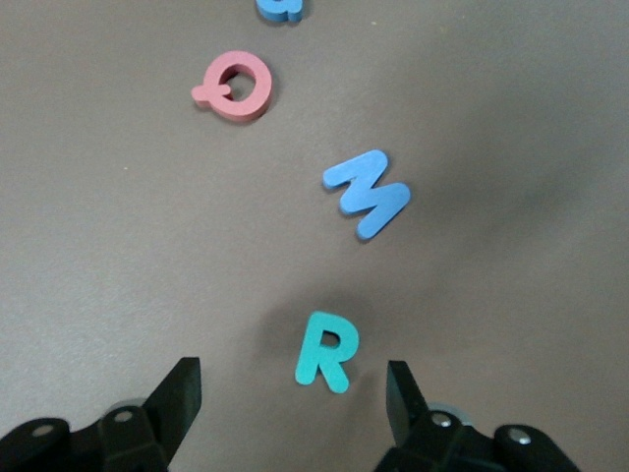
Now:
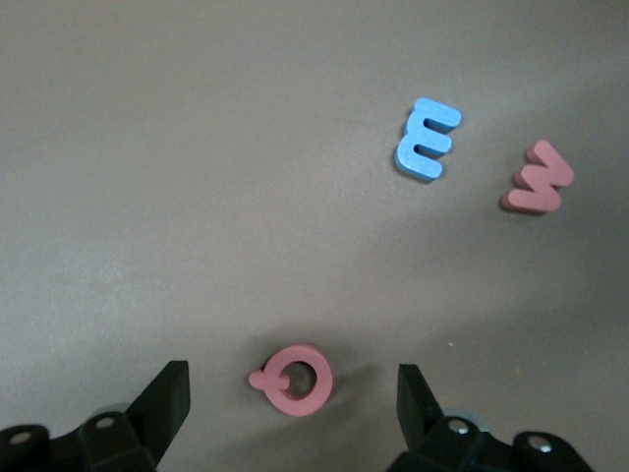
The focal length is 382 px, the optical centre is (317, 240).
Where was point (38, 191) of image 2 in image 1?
out of view
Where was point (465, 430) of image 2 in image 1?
on the gripper
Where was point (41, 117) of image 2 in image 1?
out of view
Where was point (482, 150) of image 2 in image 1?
out of view
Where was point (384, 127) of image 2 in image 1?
out of view
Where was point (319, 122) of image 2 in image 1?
out of view
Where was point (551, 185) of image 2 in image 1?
out of view
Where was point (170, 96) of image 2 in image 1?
out of view
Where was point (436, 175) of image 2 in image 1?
out of view
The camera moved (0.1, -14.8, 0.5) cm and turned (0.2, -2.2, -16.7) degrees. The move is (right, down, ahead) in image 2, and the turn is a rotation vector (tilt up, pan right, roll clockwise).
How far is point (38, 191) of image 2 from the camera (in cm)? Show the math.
In image 1: out of view, so can't triangulate
Estimated depth ≈ 19.1 cm
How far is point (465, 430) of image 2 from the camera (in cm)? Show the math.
In image 1: it moves with the camera, so can't triangulate
Estimated depth ≈ 10.4 cm
